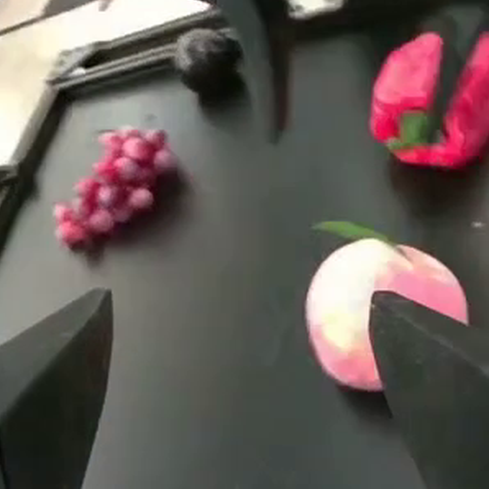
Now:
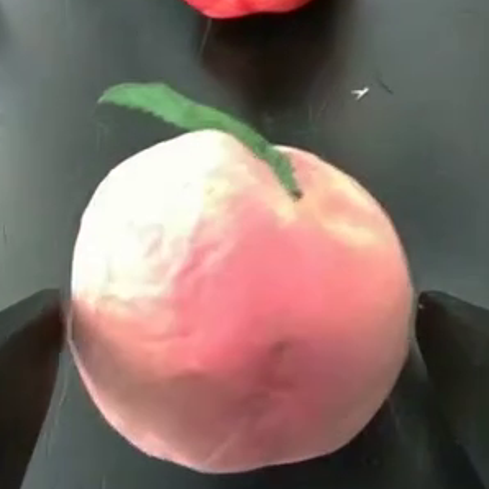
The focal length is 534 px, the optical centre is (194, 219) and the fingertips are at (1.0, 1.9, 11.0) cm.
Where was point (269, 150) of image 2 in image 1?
[396, 246]
